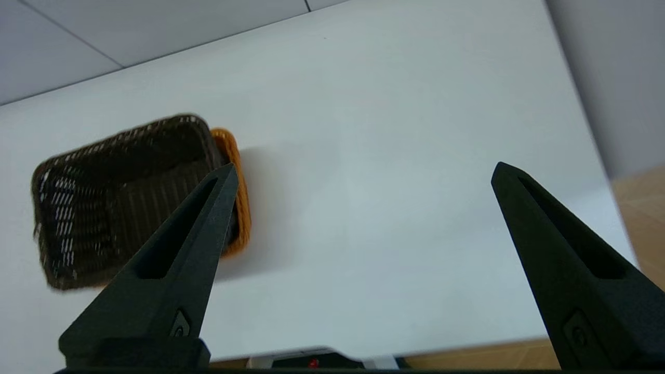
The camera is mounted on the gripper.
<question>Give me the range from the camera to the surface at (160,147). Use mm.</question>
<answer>About 547 mm.</answer>
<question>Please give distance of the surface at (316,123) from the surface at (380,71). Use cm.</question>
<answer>Somewhere around 15.1 cm.</answer>
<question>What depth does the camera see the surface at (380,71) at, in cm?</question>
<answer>It's roughly 61.4 cm from the lens.</answer>
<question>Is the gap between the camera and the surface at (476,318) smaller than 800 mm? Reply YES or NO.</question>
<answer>YES.</answer>
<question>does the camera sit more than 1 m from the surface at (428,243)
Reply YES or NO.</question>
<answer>NO.</answer>
